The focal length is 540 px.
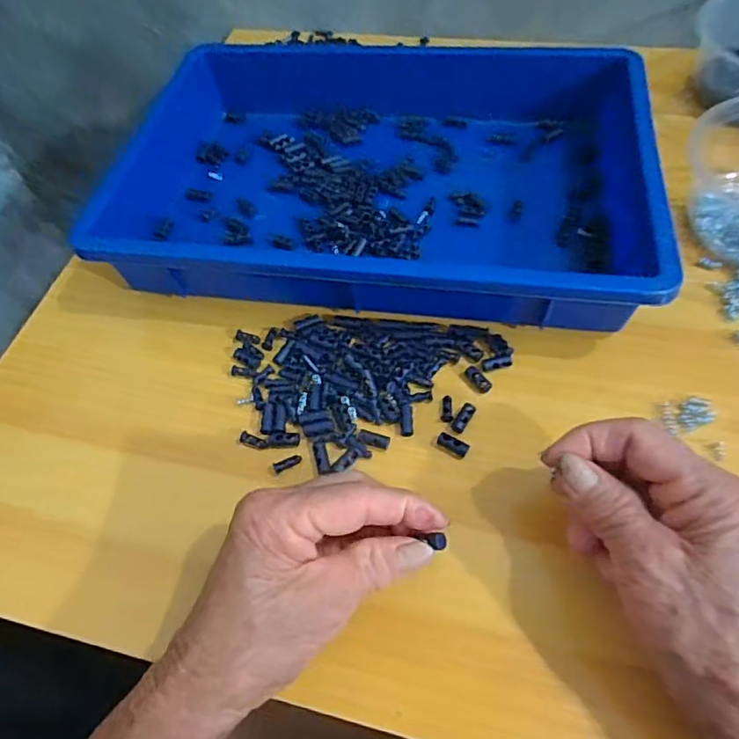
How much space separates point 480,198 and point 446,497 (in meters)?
0.23

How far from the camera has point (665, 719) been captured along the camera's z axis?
230 millimetres

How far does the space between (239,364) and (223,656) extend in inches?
7.43

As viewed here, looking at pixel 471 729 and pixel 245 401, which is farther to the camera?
pixel 245 401

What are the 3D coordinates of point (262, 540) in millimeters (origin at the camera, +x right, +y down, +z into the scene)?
(-44, 70, 219)

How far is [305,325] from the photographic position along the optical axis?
1.177ft

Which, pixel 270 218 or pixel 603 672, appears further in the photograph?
pixel 270 218

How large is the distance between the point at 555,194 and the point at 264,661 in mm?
356

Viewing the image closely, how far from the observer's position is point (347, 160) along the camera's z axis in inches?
17.33

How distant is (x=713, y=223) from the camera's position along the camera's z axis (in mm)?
373

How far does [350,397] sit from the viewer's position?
1.072 ft

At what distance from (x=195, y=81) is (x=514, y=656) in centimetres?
47.7

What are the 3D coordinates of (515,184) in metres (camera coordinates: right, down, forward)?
(0.111, -0.141, 0.408)

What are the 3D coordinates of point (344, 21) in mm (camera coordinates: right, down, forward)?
(-26, -367, 565)

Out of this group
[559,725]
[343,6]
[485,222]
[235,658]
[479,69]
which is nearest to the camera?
[235,658]

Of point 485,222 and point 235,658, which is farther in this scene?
point 485,222

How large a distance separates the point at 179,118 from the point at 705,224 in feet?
1.35

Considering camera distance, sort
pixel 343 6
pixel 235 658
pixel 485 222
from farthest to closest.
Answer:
pixel 343 6, pixel 485 222, pixel 235 658

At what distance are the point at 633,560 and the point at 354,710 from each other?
14.2cm

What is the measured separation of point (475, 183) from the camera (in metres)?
0.41

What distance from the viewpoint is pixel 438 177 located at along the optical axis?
1.386ft

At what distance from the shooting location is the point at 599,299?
0.30m

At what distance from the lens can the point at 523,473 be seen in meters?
0.30
